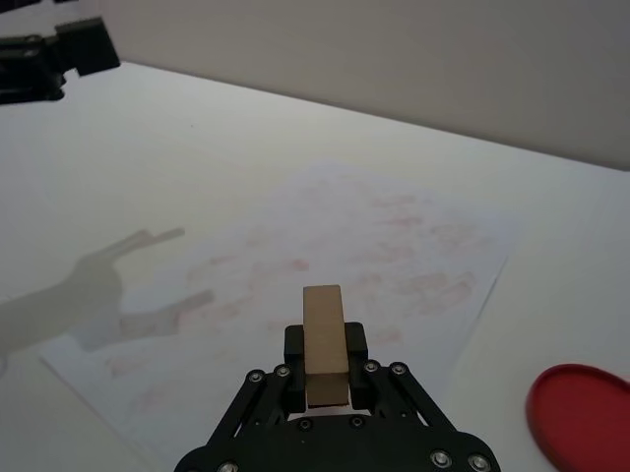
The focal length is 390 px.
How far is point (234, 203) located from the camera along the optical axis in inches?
14.19

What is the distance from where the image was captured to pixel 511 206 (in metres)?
0.336

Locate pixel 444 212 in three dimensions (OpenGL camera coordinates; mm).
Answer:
(113, 20, -335)

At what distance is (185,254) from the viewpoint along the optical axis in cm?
30.8

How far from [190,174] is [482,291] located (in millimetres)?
298

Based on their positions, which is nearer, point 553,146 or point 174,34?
point 553,146

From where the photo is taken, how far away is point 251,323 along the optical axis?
0.254 meters

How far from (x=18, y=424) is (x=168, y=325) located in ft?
0.295

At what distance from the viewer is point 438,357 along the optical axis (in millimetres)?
231

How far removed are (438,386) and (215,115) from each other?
1.430ft

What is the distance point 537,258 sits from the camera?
289 millimetres

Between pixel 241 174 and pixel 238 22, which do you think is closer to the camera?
pixel 241 174

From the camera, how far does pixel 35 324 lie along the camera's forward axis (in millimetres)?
258

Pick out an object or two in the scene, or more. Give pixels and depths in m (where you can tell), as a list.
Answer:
- white sheet (296, 285)
- stamp (324, 339): 0.166 m

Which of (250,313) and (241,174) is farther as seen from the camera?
(241,174)

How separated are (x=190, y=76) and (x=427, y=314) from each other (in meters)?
0.584

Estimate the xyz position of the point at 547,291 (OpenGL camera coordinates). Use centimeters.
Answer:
(16.1, -3.8, -26.5)

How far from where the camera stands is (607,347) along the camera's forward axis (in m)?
0.230
